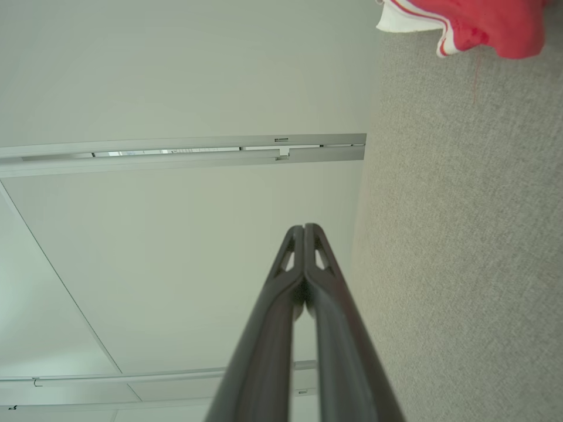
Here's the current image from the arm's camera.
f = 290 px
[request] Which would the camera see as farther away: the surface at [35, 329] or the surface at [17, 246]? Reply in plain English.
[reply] The farther one is the surface at [35, 329].
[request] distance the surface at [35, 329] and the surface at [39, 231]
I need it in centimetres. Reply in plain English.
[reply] Roughly 45.2 centimetres in a straight line.
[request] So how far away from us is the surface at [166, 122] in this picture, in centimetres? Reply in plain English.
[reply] Maybe 69.8 centimetres.
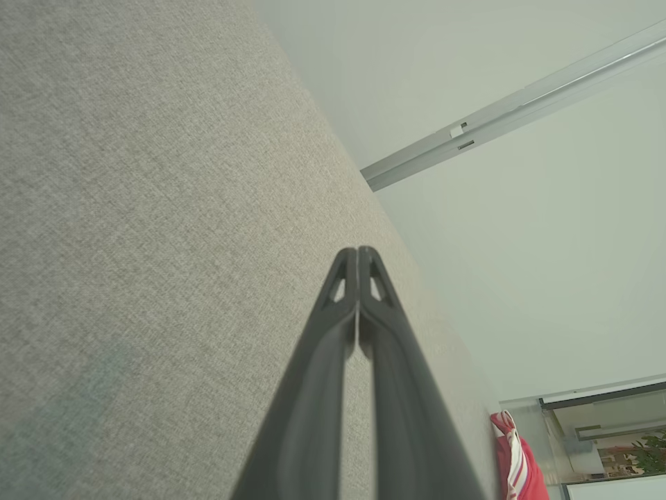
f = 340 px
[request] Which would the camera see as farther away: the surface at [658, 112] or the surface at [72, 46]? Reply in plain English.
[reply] The farther one is the surface at [658, 112].
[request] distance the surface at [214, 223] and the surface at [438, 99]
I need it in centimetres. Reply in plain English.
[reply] Roughly 59.3 centimetres in a straight line.
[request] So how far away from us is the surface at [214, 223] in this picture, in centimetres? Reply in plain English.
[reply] Maybe 19.8 centimetres.
